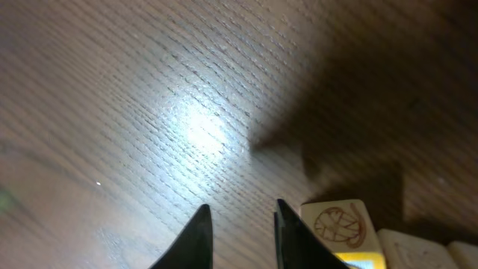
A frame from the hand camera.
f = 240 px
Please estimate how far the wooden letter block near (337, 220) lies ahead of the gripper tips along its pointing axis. 0.8 centimetres
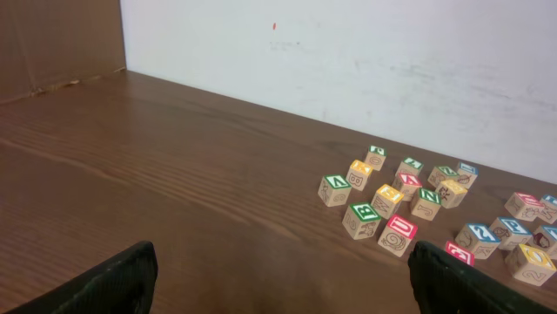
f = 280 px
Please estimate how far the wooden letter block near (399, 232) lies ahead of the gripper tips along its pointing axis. 17.8 centimetres
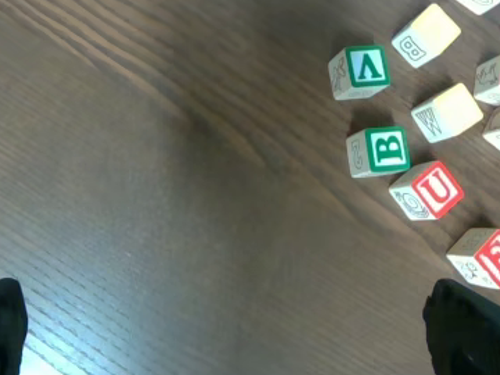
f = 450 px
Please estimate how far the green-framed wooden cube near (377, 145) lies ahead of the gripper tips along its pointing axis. 20.4 centimetres
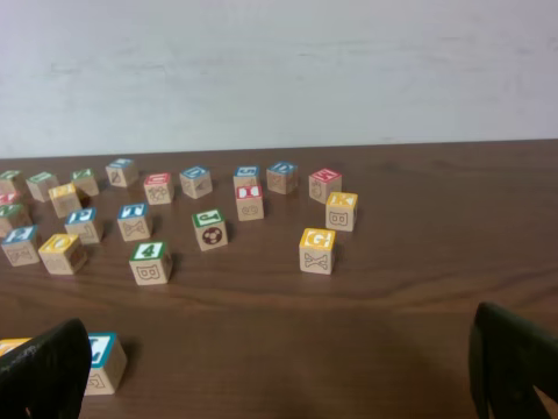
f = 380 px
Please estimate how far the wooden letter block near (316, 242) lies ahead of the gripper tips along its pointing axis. 23.0 centimetres
